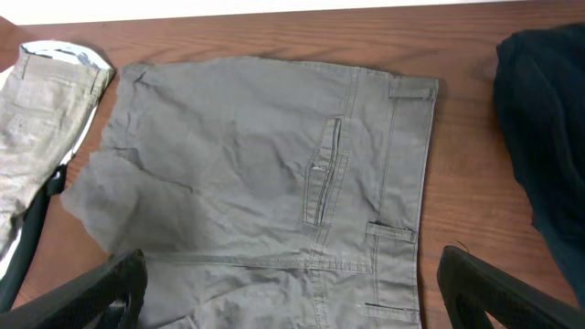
How far forward until the jaws are level with the welt pocket at (322, 164)?
Options: 75.5 cm | 44.1 cm | 25.8 cm
-> 25.8 cm
What is the separation between the fingertips and the navy garment at (539, 83)?
Options: 49.2 cm | 28.7 cm
-> 28.7 cm
What is the distance that the fingertips are from the grey shorts at (252, 175)?
Options: 30.2 cm | 16.6 cm
-> 30.2 cm
From the jaws, how far left or right is the welt pocket at (322, 164)?
Options: right: 3.8 cm | left: 3.8 cm
-> right: 3.8 cm
